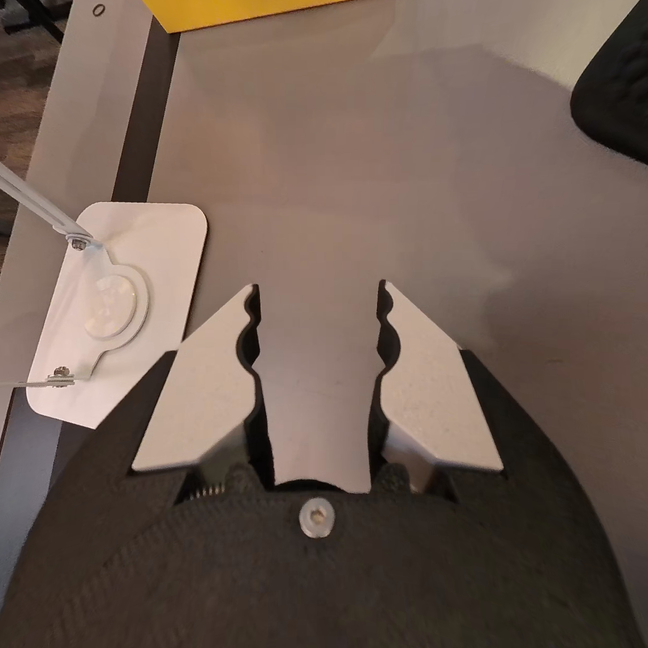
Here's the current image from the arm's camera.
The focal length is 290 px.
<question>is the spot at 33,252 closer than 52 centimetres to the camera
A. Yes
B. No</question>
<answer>A.</answer>
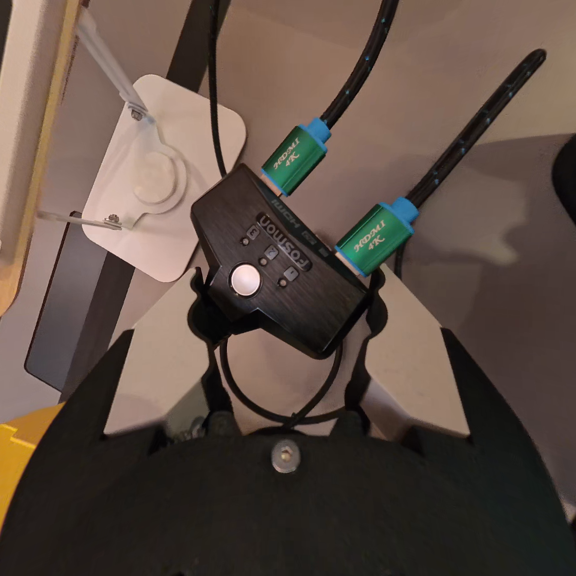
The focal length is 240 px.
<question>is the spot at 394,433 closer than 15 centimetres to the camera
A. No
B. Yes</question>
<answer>B.</answer>
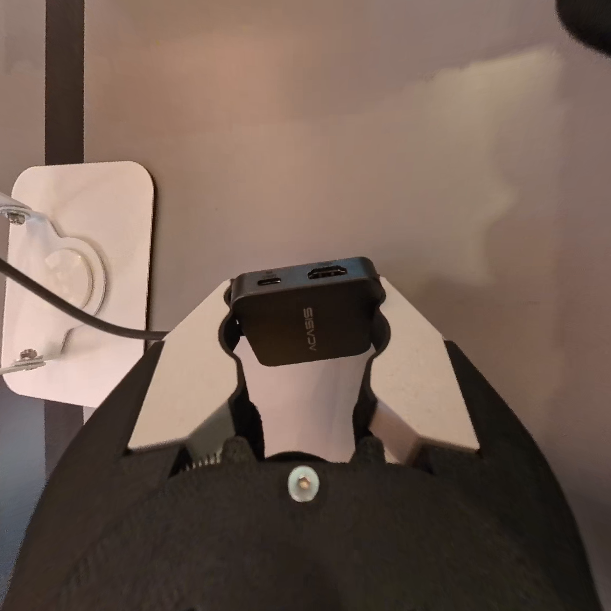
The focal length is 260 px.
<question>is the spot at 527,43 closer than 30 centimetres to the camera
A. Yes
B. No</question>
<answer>A.</answer>
